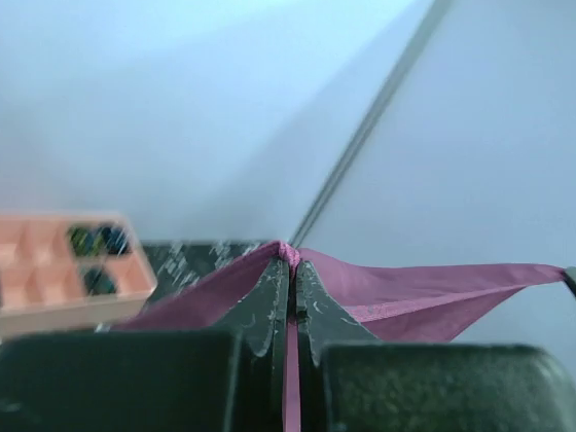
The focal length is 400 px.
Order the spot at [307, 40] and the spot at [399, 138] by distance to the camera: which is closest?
the spot at [307, 40]
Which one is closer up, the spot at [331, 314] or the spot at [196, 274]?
the spot at [331, 314]
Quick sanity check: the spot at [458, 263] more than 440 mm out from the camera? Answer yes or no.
yes
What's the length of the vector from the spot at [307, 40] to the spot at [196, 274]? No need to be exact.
596 mm
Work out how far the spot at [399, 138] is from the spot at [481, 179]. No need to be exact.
245 mm
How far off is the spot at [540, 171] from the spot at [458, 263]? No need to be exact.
267 mm
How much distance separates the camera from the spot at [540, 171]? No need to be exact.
799 mm
